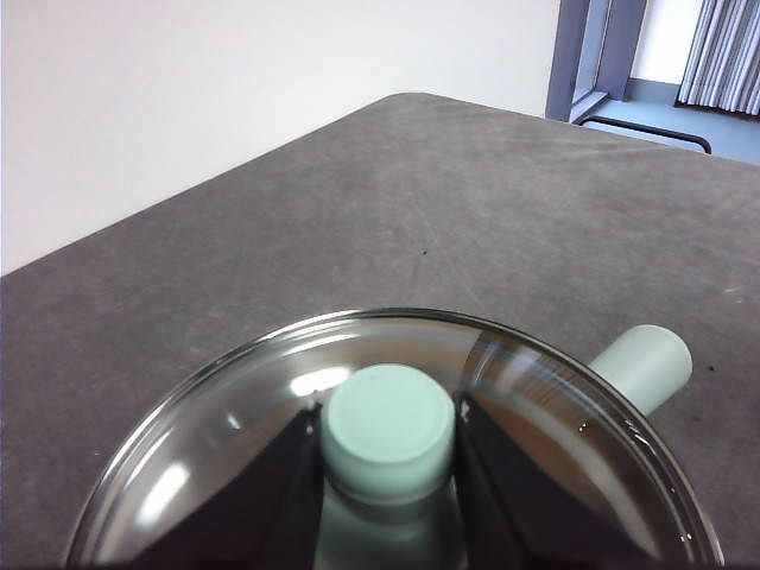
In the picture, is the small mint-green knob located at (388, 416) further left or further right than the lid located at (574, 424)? Left
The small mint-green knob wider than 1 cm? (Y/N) Y
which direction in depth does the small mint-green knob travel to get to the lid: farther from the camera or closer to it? Farther
